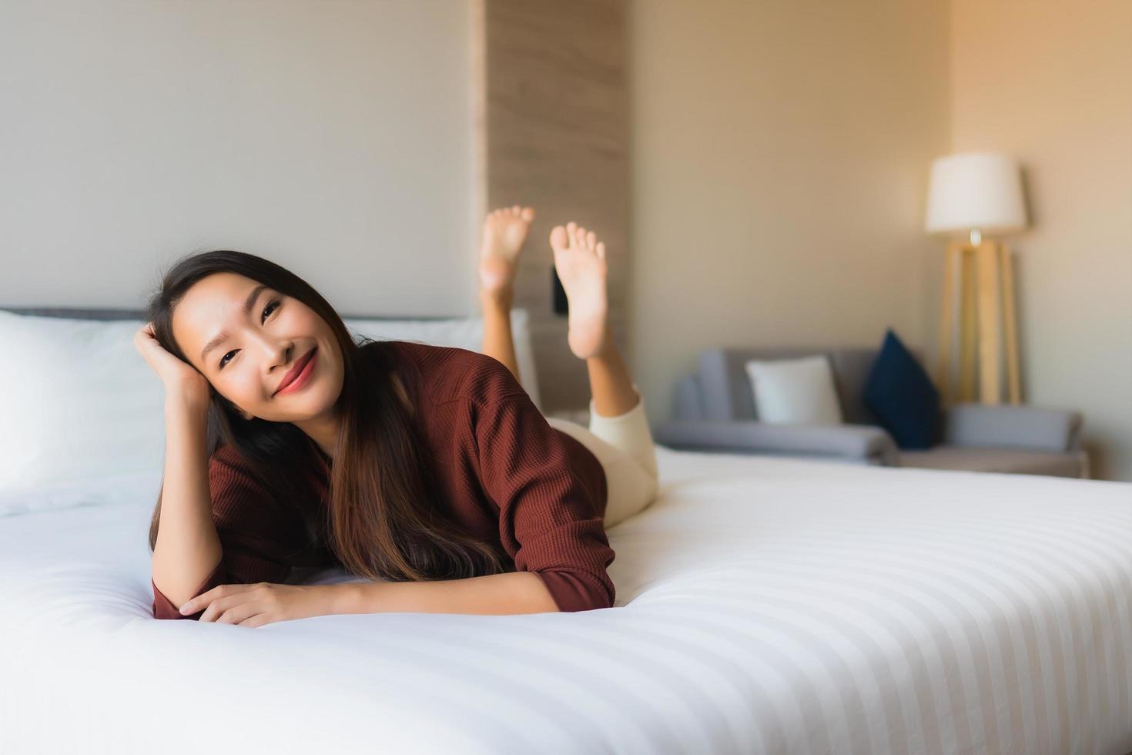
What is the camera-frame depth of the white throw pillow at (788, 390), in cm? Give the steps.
Edges: (752, 389), (836, 389)
Physical size across the view ≈ 31.5 cm
Size in pixels = 836 - 752 = 84 px
Focal length ≈ 1000 px
Distance from the camera = focal length × physical size / size in pixels = 1000 × 31.5 / 84 = 375.0 cm
